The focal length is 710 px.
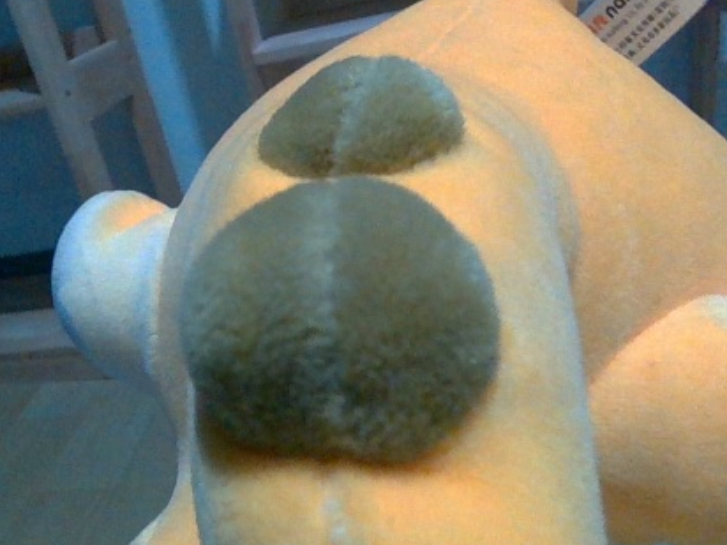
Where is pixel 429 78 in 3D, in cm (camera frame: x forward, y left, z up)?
(7.1, -0.7, 1.9)

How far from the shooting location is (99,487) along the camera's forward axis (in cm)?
90.5

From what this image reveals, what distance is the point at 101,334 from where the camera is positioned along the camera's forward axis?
5.71 inches

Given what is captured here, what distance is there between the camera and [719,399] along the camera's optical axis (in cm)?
10.8

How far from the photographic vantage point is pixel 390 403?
55mm

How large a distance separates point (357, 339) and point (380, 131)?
22mm

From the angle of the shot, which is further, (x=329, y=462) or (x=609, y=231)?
(x=609, y=231)

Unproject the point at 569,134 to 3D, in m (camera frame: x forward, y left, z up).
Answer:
(0.121, -0.034, 0.023)

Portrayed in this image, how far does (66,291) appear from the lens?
0.152 m

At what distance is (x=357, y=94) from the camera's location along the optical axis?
6.7 centimetres

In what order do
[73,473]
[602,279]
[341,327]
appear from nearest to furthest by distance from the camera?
[341,327] → [602,279] → [73,473]

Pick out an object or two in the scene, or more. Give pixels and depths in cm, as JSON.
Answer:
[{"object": "plush animal", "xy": [445, 369], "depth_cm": 5.6}]

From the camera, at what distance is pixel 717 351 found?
112 millimetres

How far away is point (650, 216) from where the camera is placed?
0.390 ft

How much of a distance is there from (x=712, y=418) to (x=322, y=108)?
0.077 m

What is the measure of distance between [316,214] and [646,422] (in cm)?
7.2

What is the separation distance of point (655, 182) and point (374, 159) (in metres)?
0.074

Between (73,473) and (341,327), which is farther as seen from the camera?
(73,473)
